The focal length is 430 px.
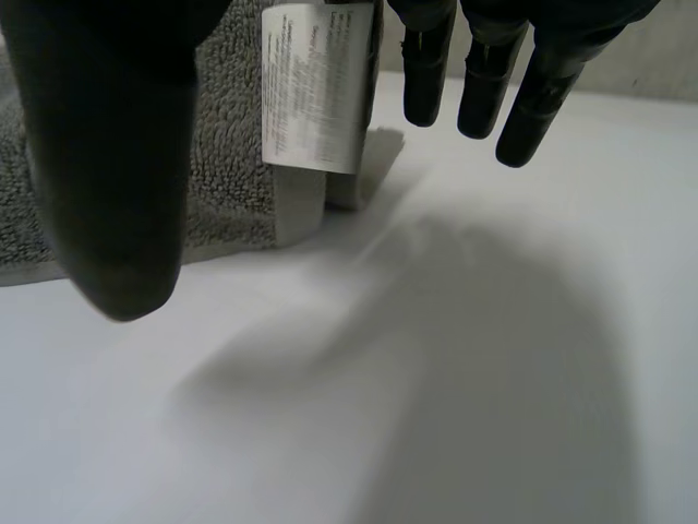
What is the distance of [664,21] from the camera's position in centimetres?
47.5

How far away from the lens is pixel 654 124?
1.463 feet

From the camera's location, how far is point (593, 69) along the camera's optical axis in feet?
1.722

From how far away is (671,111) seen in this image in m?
0.477

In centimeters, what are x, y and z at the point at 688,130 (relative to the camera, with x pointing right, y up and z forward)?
(34.8, 12.9, 43.0)

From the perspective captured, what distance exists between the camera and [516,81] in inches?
22.46

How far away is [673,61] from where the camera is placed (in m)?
0.487

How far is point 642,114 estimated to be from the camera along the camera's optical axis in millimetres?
471

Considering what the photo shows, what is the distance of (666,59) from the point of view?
0.490 metres

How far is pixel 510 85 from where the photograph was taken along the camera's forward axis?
1.875 feet
